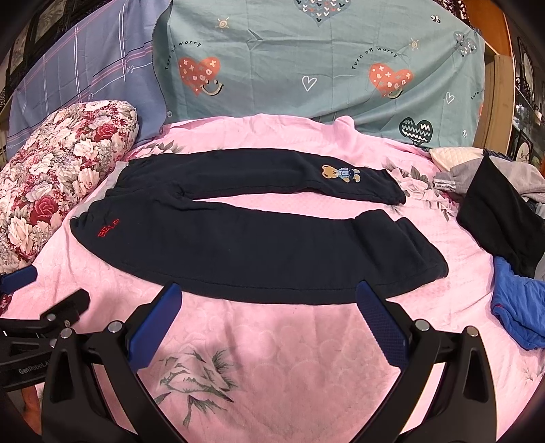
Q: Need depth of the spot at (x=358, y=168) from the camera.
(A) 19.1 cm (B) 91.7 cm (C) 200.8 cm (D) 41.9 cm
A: (D)
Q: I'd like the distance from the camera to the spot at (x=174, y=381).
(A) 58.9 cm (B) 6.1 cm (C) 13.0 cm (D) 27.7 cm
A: (C)
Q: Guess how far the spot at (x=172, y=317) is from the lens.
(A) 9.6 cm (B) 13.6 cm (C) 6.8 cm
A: (A)
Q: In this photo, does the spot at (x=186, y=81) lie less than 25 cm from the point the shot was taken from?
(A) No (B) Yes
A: (A)
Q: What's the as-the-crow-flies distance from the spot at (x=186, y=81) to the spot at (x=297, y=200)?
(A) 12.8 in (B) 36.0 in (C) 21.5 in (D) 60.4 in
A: (C)
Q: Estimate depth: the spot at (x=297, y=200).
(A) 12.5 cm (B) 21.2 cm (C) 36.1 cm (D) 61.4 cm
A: (C)
